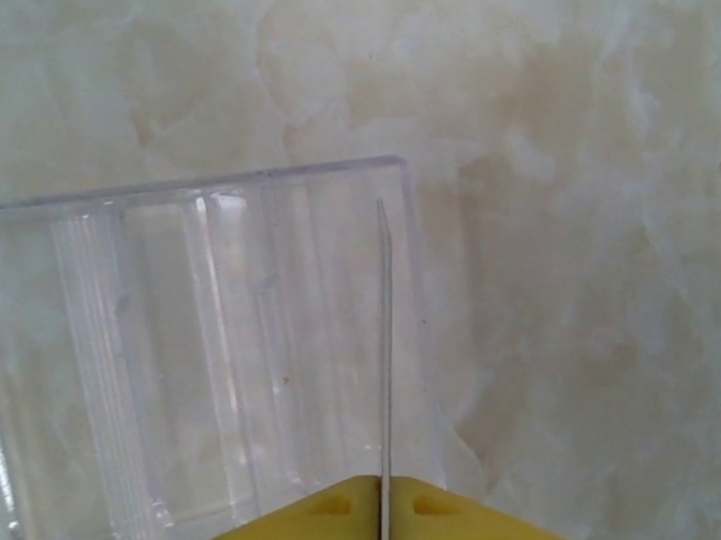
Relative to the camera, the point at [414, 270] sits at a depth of 8 in.
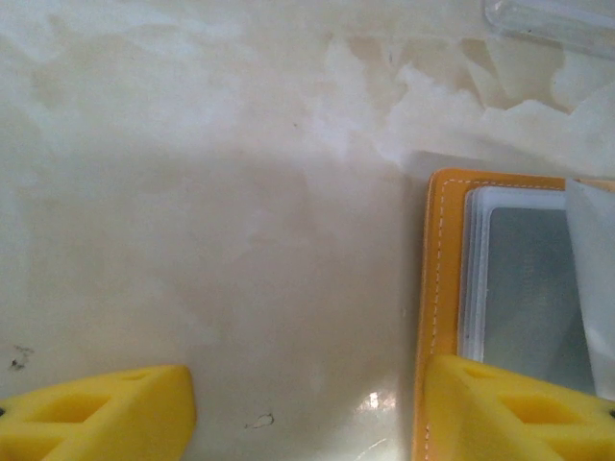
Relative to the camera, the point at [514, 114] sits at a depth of 5 in.
